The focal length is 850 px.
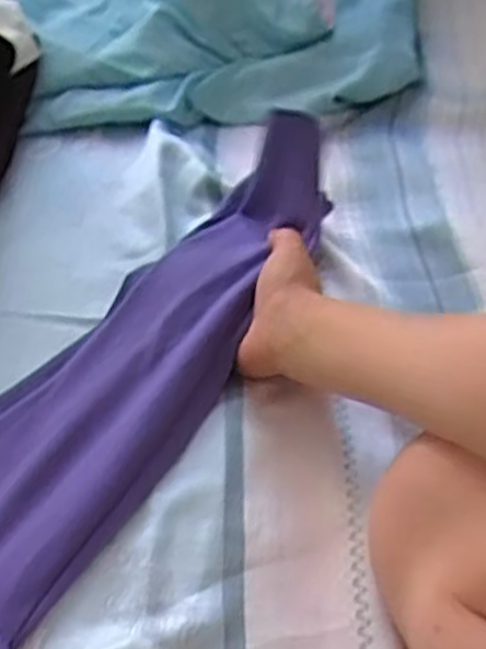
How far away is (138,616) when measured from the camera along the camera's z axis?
45.5 cm

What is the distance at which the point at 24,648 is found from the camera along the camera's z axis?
0.442 metres

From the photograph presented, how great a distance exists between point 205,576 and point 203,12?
1.625 ft

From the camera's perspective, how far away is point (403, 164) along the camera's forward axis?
0.725m

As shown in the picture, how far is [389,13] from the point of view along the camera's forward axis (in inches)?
31.72

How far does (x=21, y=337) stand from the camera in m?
0.592

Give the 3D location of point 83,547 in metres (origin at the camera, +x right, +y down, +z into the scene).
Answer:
(-0.094, 0.132, 0.483)

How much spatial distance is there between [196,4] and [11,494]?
46.9 centimetres

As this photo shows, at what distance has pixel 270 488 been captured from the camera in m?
0.523

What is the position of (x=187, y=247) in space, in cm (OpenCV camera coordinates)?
(-4.1, -5.3, 61.4)

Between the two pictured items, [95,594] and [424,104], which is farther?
[424,104]

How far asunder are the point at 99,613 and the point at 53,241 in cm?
30.3

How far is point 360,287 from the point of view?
25.39 inches

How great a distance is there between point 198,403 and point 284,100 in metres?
0.335

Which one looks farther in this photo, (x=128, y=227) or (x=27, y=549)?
(x=128, y=227)

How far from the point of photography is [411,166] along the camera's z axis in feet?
2.374

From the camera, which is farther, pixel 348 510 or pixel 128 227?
pixel 128 227

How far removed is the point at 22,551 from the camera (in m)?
0.471

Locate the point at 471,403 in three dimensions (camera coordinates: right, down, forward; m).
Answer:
(0.107, 0.039, 0.416)

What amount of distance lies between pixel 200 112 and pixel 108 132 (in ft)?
0.265

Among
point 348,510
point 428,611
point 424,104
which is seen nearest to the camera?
point 428,611

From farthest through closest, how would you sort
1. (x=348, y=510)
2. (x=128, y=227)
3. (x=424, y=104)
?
(x=424, y=104)
(x=128, y=227)
(x=348, y=510)

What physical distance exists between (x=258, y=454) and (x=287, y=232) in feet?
0.489
